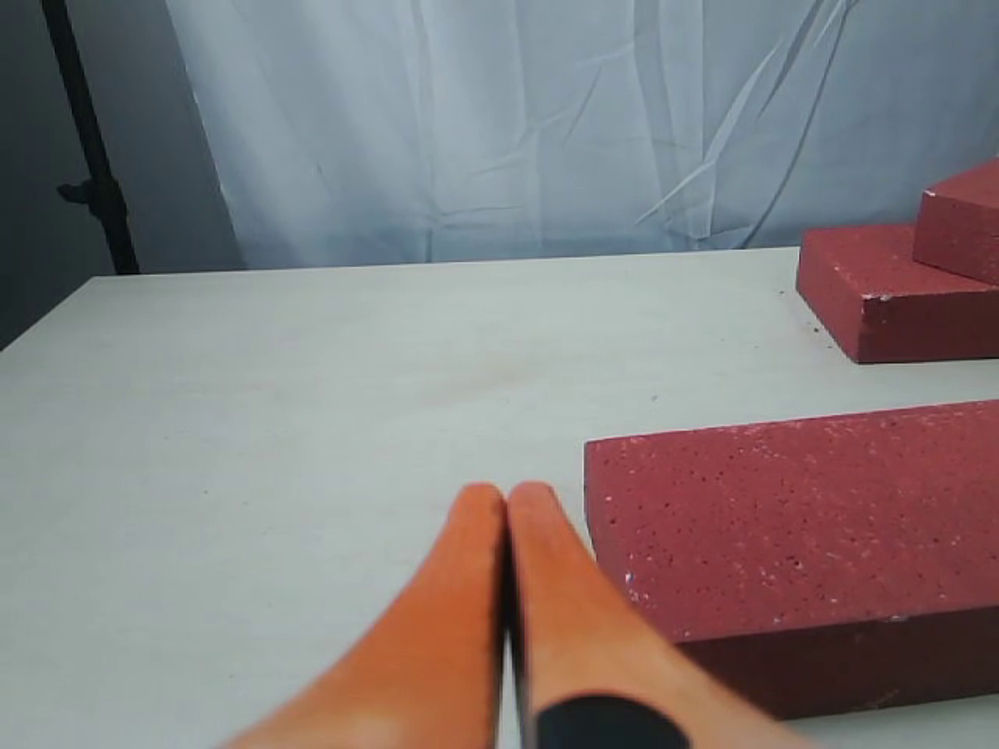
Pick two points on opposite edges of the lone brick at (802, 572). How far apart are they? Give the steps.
Actual size: about 12.7 cm
Opposite edges: (788, 421), (817, 715)
Size in the image = sqrt((817 - 788)^2 + (715 - 421)^2) = 295 px
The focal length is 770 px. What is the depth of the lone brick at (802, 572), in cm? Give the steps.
Depth = focal length * actual size / size in the image = 770 * 12.7 / 295 = 33.1 cm
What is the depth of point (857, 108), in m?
0.700
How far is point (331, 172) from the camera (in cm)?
72.5
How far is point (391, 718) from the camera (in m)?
0.062
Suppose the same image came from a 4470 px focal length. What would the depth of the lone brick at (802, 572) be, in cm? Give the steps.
Depth = focal length * actual size / size in the image = 4470 * 12.7 / 295 = 192.4 cm
